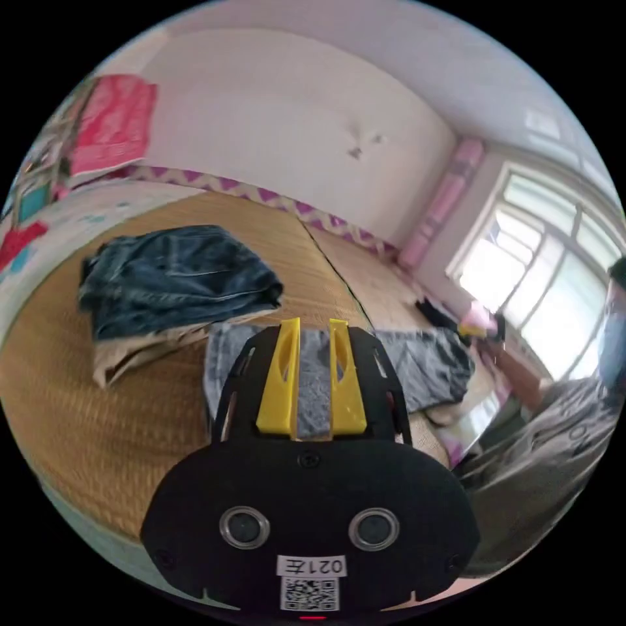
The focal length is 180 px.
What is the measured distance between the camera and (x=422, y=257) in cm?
295.8

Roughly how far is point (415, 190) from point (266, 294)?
3.491 meters

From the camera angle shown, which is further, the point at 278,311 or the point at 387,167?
the point at 387,167

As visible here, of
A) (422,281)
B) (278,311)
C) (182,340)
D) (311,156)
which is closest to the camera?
(182,340)

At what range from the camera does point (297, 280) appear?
0.829 metres

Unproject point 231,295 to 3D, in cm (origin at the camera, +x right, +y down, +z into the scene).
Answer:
(-22.1, -6.4, 46.0)

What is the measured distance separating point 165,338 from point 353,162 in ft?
9.940

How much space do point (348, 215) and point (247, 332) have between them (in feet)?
9.375

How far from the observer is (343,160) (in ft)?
6.640

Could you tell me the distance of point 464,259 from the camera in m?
2.364

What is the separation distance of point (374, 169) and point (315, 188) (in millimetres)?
1003

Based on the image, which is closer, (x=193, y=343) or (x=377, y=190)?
(x=193, y=343)

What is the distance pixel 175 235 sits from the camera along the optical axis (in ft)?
1.582

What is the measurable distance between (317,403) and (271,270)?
0.394 meters

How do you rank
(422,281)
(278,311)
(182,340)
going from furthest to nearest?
(422,281) > (278,311) > (182,340)

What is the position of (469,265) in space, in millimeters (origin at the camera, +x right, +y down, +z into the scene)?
(2563, -880, 2331)

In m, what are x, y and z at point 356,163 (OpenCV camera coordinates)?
(0.615, -2.272, 2.078)

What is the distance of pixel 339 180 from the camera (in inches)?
87.59

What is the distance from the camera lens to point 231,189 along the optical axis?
191.0 cm

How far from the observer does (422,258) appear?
2.953m

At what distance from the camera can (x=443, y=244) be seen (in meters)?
2.602

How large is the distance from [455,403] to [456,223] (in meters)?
3.212

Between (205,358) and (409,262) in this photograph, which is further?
(409,262)
